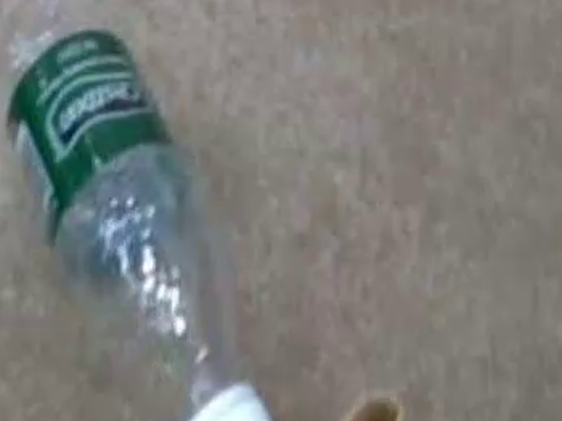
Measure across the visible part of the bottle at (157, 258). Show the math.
Physical size: about 5.2 cm
Edges: (80, 292), (213, 235)
Size in the image = sqrt((213 - 80)^2 + (292 - 235)^2) = 145 px
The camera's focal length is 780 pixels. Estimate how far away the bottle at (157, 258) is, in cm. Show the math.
Depth = focal length * physical size / size in the image = 780 * 5.2 / 145 = 28.0 cm
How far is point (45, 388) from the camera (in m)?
0.311
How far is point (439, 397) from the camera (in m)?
0.299
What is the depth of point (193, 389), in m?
0.272
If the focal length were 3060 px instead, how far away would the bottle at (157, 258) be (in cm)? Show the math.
Depth = focal length * physical size / size in the image = 3060 * 5.2 / 145 = 109.7 cm
